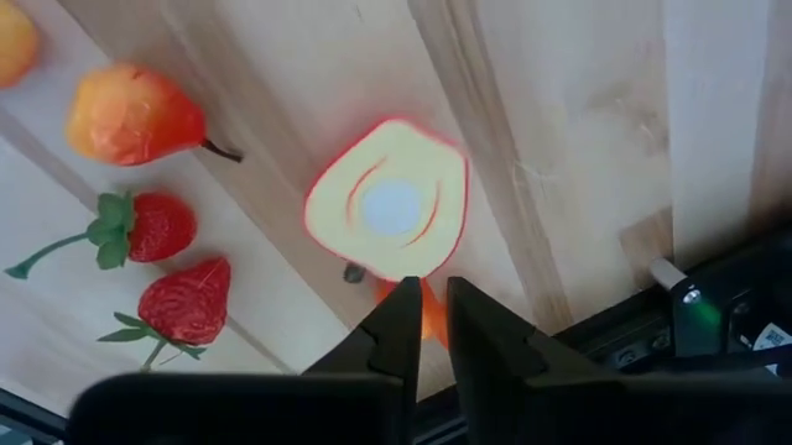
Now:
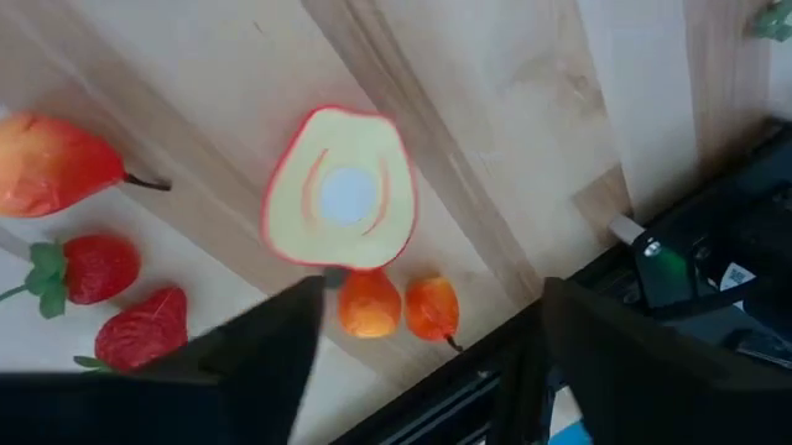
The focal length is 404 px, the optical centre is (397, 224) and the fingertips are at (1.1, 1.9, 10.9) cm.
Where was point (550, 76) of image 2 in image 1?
[623, 108]
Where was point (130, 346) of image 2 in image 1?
[174, 311]
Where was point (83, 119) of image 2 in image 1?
[177, 78]
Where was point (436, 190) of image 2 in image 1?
[490, 204]
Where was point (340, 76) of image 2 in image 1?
[424, 77]
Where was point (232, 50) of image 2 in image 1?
[330, 33]
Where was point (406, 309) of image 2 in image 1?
[439, 320]
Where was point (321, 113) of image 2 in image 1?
[389, 123]
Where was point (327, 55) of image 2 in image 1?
[417, 51]
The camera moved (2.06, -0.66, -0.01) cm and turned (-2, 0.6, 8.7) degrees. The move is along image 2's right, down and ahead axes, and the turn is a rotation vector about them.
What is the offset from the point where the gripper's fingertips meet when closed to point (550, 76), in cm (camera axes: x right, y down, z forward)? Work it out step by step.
In image 1: (623, 108)
Lens distortion: small
Without the rotation = (623, 108) rotated by (2, -0.6, -8.7) degrees = (599, 60)
Shift in x = 599 - 550 = 49 px
Pixels from centre = 599 - 397 = 202 px
Depth = (focal length * move right - pixels from centre * move ahead) / shift = (404 * 2.06 - 202 * (-0.01)) / 49 = (832.24 - (-2.02)) / 49 = 834.26 / 49 = 17.0 cm
Right of the camera = (x - centre x) * depth / focal length = (550 - 397) * 17.0 / 404 = 6.4 cm
Down from the camera = (y - centre y) * depth / focal length = (76 - 224) * 17.0 / 404 = -6.2 cm
From the fingertips = (right, down, depth) - fingertips = (6.4, -6.2, 17.0) - (1.1, 1.9, 10.9) = (5.3, -8.1, 6.1) cm
If I closed now, would that point be between the fingertips? no
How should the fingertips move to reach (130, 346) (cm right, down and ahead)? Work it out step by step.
In image 1: (174, 311)
Lens distortion: small
Without the rotation = (174, 311) rotated by (2, -0.6, -8.7) degrees = (185, 330)
Shift in x = 185 - 130 = 55 px
Pixels from centre = 185 - 397 = -212 px
Depth = (focal length * move right - pixels from centre * move ahead) / shift = (404 * 2.06 - (-212) * (-0.01)) / 55 = (832.24 - 2.12) / 55 = 830.12 / 55 = 15.1 cm
Right of the camera = (x - centre x) * depth / focal length = (130 - 397) * 15.1 / 404 = -10.0 cm
Down from the camera = (y - centre y) * depth / focal length = (346 - 224) * 15.1 / 404 = 4.6 cm
From the fingertips = (right, down, depth) - fingertips = (-10.0, 4.6, 15.1) - (1.1, 1.9, 10.9) = (-11.1, 2.7, 4.2) cm
If I closed now, would that point be between the fingertips? no
